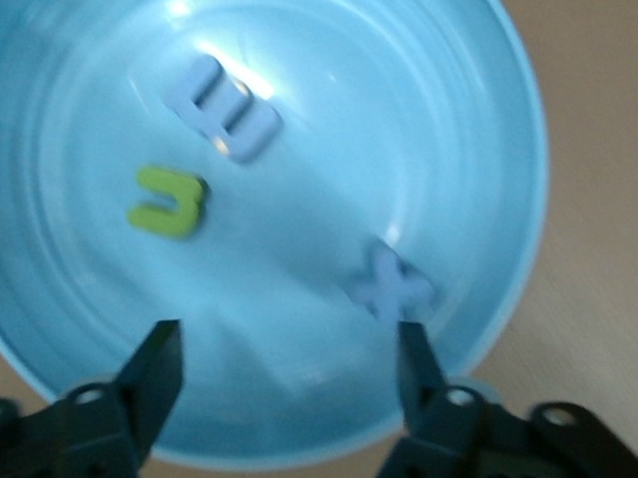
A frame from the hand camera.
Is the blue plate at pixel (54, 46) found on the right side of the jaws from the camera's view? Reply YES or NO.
NO.
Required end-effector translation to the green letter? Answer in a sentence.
In the tool frame, the green letter is offset from the fingertips by 4 cm left, 5 cm up and 2 cm forward.
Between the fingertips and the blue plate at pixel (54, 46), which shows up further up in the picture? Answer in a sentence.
In the picture, the blue plate at pixel (54, 46) appears further up.
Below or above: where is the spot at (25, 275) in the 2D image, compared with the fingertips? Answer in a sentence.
The spot at (25, 275) appears above the fingertips in the 2D image.
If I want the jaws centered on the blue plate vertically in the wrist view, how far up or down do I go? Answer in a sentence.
In the end effector frame, the vertical misalignment between the approach axis and the blue plate is 10 cm up.
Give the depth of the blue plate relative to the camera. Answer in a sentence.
From the lens, the blue plate is about 17 cm away.
